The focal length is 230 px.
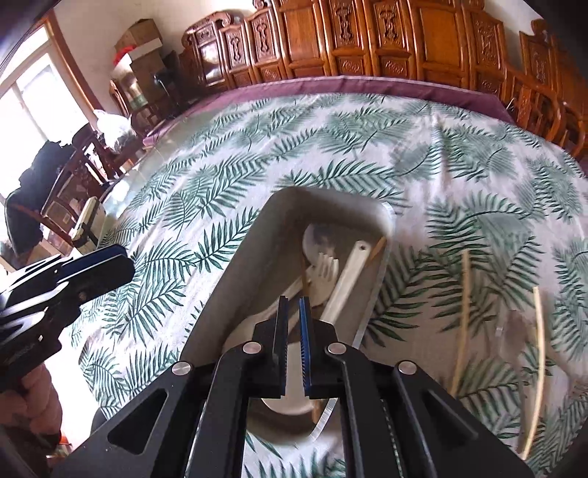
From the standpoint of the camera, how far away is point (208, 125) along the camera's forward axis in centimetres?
56.2

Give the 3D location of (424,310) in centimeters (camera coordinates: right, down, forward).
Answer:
(11.8, 5.5, 17.3)

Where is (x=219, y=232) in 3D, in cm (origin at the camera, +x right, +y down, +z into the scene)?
(-9.8, -2.2, 29.1)

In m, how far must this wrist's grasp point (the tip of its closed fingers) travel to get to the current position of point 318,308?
0.071

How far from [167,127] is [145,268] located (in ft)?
4.003

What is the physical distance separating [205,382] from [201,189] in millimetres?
356

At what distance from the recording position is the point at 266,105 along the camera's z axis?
1.710ft

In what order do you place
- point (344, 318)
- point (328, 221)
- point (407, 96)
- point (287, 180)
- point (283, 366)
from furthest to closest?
1. point (407, 96)
2. point (287, 180)
3. point (328, 221)
4. point (344, 318)
5. point (283, 366)

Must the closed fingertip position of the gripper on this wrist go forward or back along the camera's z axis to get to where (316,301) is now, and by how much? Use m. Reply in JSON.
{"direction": "forward", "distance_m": 0.069}

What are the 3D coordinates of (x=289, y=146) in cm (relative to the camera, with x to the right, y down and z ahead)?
(-0.5, -17.4, 36.2)

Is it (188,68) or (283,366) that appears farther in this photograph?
(188,68)

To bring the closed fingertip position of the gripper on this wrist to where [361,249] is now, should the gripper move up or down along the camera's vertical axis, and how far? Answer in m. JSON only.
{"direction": "up", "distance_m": 0.035}

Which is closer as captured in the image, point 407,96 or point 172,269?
point 172,269

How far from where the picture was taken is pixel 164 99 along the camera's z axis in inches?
45.94

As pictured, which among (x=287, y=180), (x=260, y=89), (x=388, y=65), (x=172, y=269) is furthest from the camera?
(x=260, y=89)

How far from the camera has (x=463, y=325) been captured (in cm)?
15.2

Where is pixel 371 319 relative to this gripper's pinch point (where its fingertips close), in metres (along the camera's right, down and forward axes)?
(0.068, 0.026, 0.054)

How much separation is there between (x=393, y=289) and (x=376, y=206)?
0.078 metres

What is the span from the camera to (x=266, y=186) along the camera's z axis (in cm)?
31.6

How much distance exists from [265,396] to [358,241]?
0.177 metres

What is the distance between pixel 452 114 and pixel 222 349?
1.855 feet

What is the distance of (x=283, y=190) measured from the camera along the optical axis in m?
0.220

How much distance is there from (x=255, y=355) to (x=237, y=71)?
158.3 centimetres

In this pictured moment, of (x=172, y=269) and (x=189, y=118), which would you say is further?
(x=189, y=118)

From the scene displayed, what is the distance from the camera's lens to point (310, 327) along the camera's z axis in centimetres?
9.3

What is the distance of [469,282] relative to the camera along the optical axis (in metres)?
0.169

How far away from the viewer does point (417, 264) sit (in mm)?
197
